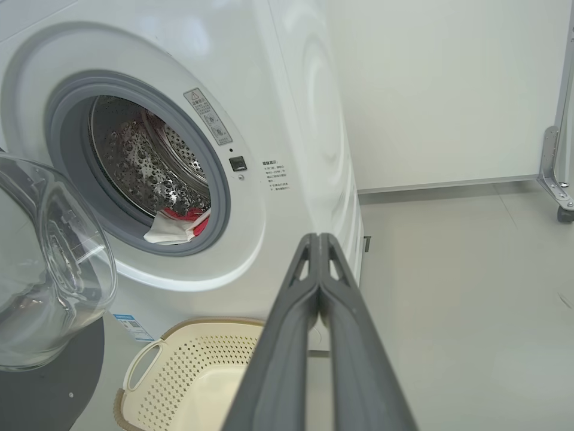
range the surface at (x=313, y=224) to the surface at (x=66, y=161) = 17.5 in
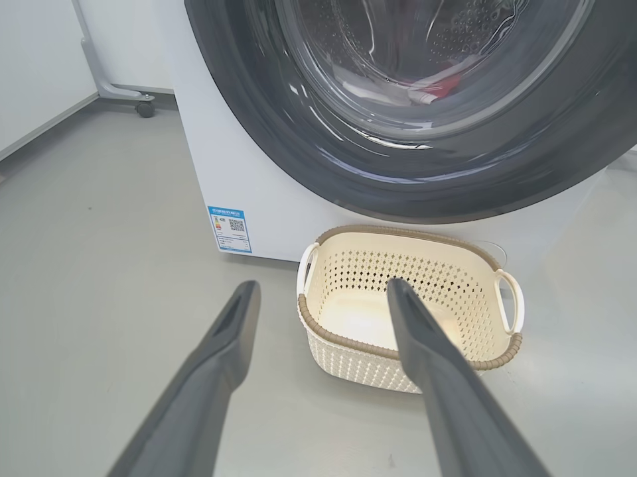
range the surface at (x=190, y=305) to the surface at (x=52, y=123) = 33.6 in
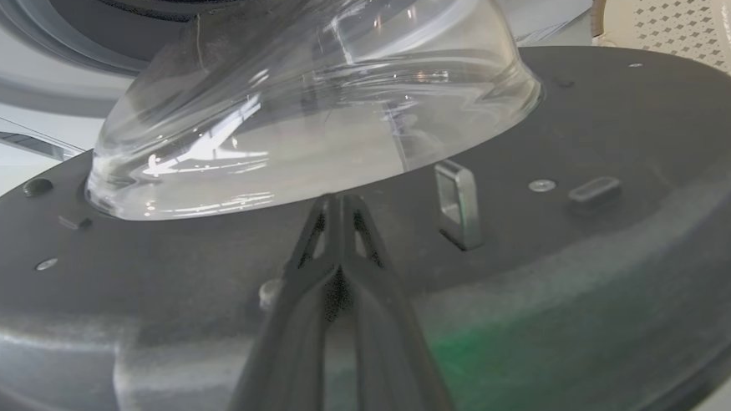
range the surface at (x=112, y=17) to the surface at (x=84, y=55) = 1.5 in
